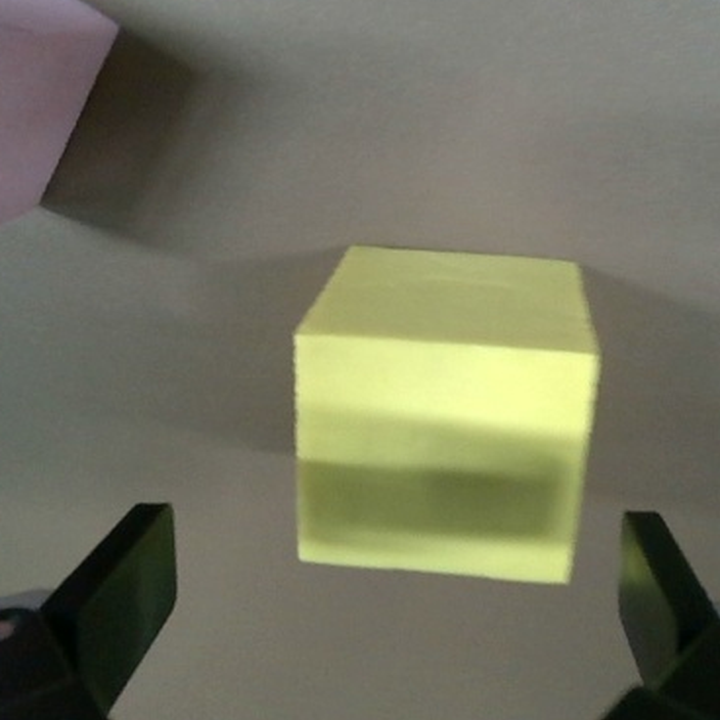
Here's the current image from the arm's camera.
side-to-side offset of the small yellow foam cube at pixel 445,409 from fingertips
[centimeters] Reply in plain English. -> 1.0 cm right to line up with the small yellow foam cube at pixel 445,409.
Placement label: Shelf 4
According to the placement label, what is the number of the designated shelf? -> Shelf 4.
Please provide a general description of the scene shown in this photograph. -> A yellow cube rests on a plain greyish surface between the two dark fingers of a gripper, which are visible at the lower left and lower right. Part of a pink object appears in the upper left corner. Soft shadows fall across the surface, and a darker band of shadow crosses the yellow cube.
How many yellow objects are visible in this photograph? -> There is one yellow object visible.
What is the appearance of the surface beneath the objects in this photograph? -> The surface is plain, smooth-looking and greyish.
